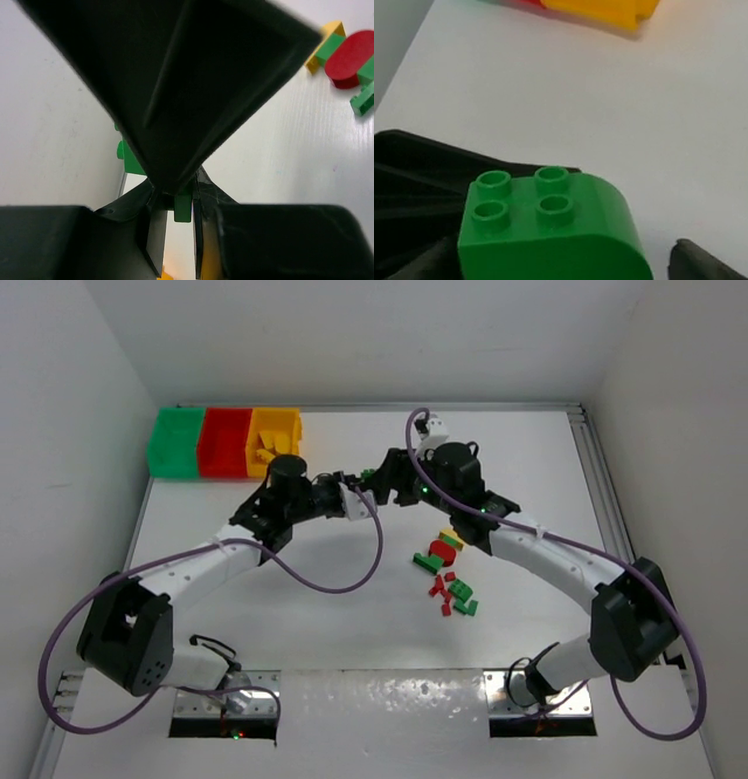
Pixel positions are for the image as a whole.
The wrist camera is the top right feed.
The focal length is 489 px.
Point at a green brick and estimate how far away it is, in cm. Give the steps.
Location: (547, 238)
Edges: (459, 259), (637, 233)
Span in pixels = √((637 − 459)² + (259 − 233)²) = 180 px
True span ≈ 4.6 cm
Depth = focal length × true span / span in pixels = 489 × 4.6 / 180 = 12.5 cm
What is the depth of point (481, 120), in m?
0.537
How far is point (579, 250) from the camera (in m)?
0.121
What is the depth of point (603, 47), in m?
0.472
